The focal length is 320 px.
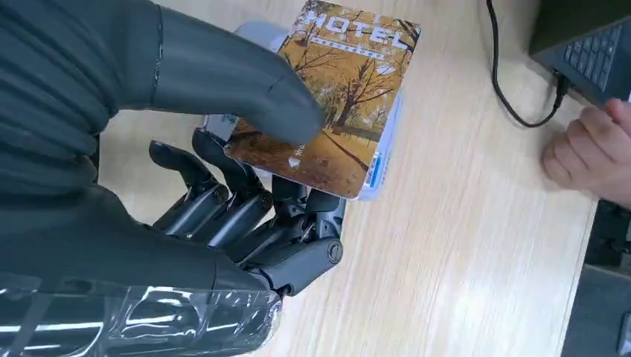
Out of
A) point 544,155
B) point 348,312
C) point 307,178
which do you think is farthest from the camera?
point 544,155

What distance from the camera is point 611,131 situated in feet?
1.034

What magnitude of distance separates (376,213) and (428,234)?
6.9 centimetres

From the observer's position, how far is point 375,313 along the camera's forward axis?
0.276 metres

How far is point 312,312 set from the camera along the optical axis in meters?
0.245

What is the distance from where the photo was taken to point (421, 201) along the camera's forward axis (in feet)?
0.933

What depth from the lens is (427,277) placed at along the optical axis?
30.3cm

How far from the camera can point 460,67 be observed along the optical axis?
0.289m

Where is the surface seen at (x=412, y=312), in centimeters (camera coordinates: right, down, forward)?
(9.0, 12.3, 30.0)

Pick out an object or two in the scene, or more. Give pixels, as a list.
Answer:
- card (335, 111)

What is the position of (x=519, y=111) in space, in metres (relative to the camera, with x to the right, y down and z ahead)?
(0.218, -0.074, 0.342)

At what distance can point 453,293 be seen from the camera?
12.89 inches

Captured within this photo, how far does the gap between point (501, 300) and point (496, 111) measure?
8.80 inches

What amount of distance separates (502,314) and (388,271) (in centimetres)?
21.3

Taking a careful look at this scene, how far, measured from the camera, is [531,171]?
1.225ft

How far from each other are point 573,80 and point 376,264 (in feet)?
1.031

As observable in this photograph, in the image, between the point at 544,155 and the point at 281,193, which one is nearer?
the point at 281,193

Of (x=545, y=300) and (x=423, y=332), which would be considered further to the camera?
(x=545, y=300)
